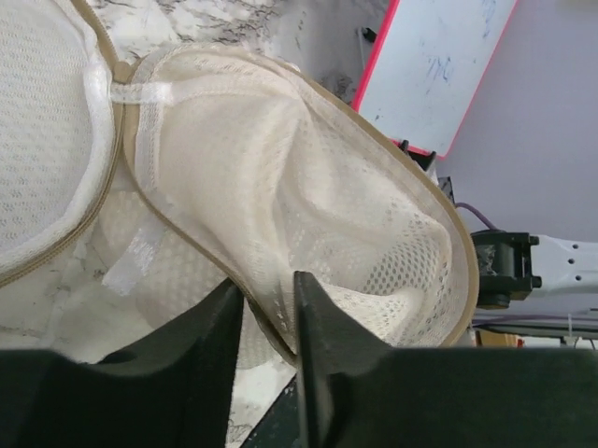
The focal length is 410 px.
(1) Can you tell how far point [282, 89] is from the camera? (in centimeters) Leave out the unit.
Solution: 16.8
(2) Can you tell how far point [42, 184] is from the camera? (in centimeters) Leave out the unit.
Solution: 16.5
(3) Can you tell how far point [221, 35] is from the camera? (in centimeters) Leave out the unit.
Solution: 27.3
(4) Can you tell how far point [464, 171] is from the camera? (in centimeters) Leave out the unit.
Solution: 75.5
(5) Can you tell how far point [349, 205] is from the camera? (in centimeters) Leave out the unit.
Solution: 17.3
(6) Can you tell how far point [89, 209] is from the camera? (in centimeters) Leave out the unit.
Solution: 17.0
